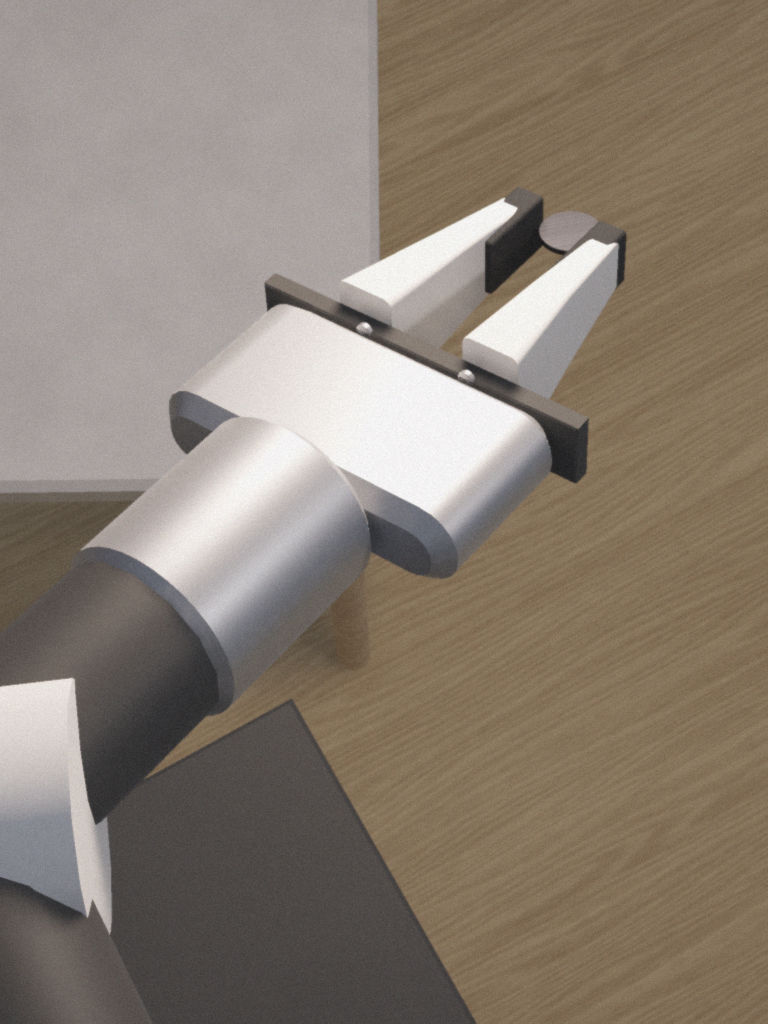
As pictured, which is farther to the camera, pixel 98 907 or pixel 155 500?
pixel 155 500

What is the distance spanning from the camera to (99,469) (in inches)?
53.47

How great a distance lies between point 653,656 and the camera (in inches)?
70.39

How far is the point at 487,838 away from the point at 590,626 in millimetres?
200

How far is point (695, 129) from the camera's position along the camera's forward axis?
76.99 inches

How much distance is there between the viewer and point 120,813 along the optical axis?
2.809 feet

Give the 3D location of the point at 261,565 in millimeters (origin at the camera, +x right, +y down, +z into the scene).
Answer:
(-29, 13, 514)

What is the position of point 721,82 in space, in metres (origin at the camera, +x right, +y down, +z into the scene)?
(0.311, -0.396, 1.972)

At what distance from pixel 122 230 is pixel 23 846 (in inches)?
39.36

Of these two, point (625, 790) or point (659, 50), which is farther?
point (659, 50)

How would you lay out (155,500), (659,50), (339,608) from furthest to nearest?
1. (659,50)
2. (339,608)
3. (155,500)

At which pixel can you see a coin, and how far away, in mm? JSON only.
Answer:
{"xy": [564, 230], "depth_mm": 624}

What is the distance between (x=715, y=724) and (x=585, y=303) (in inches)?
47.69

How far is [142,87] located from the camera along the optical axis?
4.762 feet

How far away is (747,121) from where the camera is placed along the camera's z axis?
1.96 meters

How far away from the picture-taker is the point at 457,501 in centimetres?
53.6

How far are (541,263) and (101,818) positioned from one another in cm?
146.3

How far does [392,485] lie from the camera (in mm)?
538
